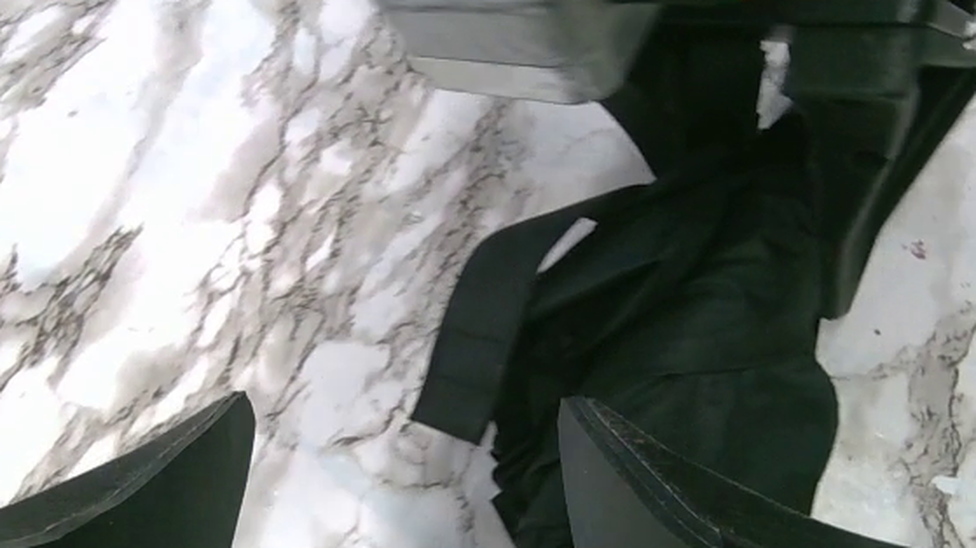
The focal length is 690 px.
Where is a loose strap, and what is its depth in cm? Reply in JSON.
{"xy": [479, 332], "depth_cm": 18.6}
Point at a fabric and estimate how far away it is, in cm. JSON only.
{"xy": [697, 341], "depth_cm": 17.5}
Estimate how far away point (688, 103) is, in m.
0.182
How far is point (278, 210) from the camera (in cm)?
28.4
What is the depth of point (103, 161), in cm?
30.8
